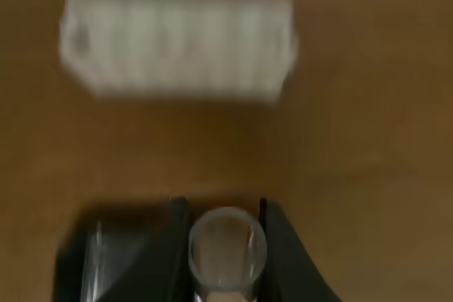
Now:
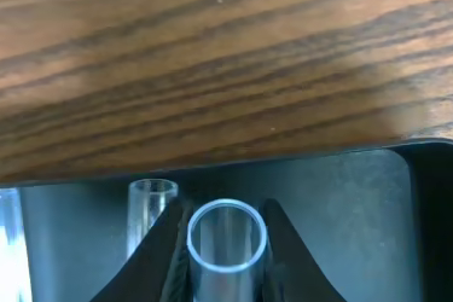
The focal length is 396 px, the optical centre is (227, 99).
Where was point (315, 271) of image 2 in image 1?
on the gripper
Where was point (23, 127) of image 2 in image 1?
[113, 203]
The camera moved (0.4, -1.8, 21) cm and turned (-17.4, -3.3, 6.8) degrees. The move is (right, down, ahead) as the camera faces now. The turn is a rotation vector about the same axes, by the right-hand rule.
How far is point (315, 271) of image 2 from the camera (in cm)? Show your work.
Same point in image 1: it moves with the camera, so can't triangulate
Depth ≈ 6.8 cm
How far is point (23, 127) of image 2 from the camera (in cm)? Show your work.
Same point in image 1: (113, 203)
Lens distortion: small
Without the rotation = (113, 203) rotated by (17.4, 3.3, -6.8) degrees = (146, 91)
Disparity in x = 146 - 23 = 123 px
Pixels from centre = 146 - 227 = -81 px
Depth = (focal length · move right - pixels from centre · move ahead) / disparity = (396 · 0.4 - (-81) · 21) / 123 = (158.4 - (-1701)) / 123 = 1859.4 / 123 = 15.1 cm
